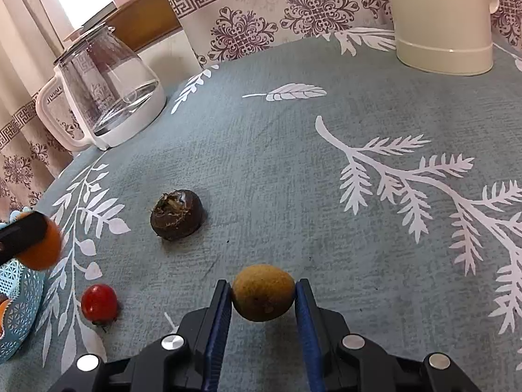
Q: Ignoring how they appear in the image, which is smaller: the small brown kiwi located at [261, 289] or the dark brown fruit located at [178, 211]?
A: The small brown kiwi
Q: Does the small brown kiwi need to move down or up in the image so that it reaches the dark brown fruit located at [178, 211]?
A: Up
Q: To reach the red fruit located at [98, 299], which vertical direction in the picture must the dark brown fruit located at [178, 211] travel?
A: Down
Q: Destination is the small brown kiwi. Moving the dark brown fruit located at [178, 211] there: closer to the camera or farther from the camera?
A: Closer
